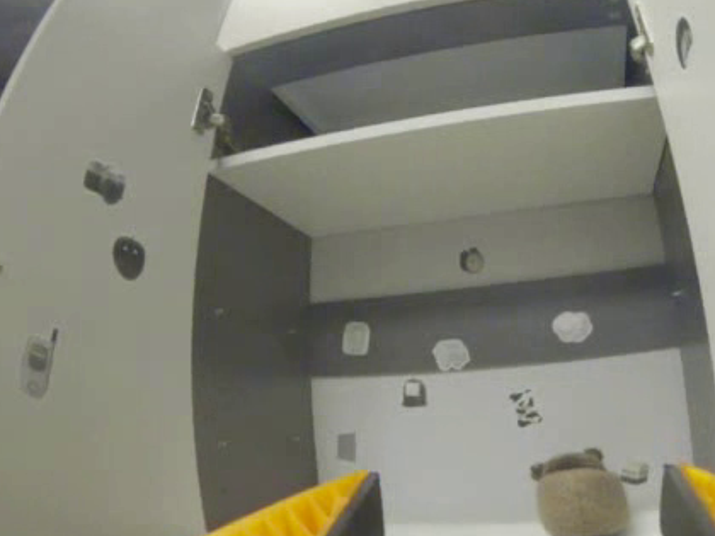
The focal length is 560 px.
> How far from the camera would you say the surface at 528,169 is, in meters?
around 0.600 meters
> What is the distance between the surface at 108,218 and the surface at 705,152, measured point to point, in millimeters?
around 467 millimeters
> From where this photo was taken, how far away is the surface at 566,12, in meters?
around 0.523 meters
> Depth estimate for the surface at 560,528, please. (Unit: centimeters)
around 37.6 centimeters
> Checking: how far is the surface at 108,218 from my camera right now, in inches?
around 17.3 inches
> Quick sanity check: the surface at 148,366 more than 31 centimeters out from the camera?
yes
